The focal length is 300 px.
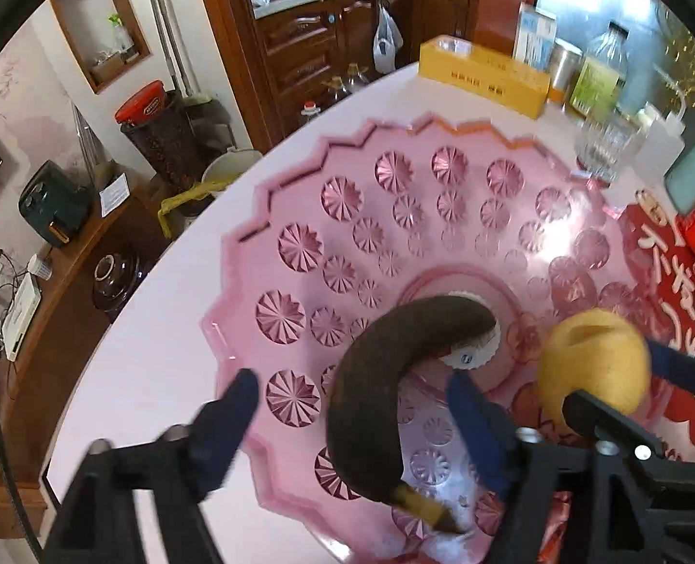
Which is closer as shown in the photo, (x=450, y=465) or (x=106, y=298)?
(x=450, y=465)

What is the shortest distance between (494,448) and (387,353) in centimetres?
7.7

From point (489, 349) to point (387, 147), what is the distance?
0.150 metres

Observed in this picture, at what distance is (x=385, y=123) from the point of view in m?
0.181

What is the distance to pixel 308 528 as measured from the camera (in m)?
0.084

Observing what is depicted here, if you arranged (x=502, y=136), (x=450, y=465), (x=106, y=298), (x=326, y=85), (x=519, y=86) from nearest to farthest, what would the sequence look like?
(x=450, y=465)
(x=502, y=136)
(x=519, y=86)
(x=106, y=298)
(x=326, y=85)

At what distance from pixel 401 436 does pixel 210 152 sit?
1312 millimetres

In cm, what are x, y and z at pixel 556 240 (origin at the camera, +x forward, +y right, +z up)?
(17.6, 15.1, 3.2)

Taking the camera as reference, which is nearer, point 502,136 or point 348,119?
point 502,136

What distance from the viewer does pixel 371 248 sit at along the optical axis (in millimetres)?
192

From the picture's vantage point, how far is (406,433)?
0.476ft

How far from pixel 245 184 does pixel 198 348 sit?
15.2 cm

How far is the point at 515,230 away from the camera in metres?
0.191

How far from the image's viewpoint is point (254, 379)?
0.097m

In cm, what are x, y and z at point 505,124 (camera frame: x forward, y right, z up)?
(28.4, 18.7, 19.1)

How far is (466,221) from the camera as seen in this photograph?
7.88 inches

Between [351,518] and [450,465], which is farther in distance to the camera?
[450,465]

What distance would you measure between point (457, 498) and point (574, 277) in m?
0.164

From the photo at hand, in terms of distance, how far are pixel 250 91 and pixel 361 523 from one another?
112.1 centimetres

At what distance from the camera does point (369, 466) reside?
0.103m

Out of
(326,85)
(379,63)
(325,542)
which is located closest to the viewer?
(325,542)

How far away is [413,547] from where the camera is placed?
0.270ft

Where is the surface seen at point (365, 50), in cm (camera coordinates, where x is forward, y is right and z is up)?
(121.1, 8.9, 122.3)
